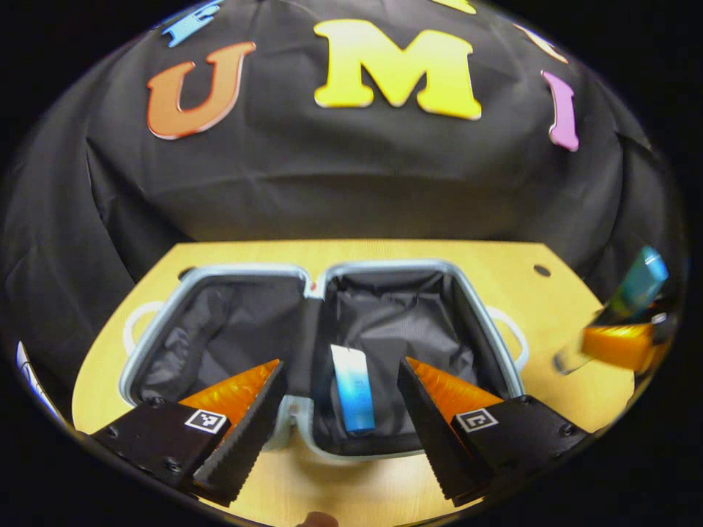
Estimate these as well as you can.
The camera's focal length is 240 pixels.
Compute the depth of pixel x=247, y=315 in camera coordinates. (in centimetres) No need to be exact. Roughly 30 centimetres from the viewpoint.
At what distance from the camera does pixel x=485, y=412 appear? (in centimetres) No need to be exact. About 6 centimetres.
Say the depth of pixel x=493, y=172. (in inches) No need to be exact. Looks like 17 inches.
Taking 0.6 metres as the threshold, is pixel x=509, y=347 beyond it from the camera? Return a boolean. false
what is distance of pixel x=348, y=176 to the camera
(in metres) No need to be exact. Approximately 0.44 metres.
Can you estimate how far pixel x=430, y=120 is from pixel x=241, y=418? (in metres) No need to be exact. 0.54 metres or so.
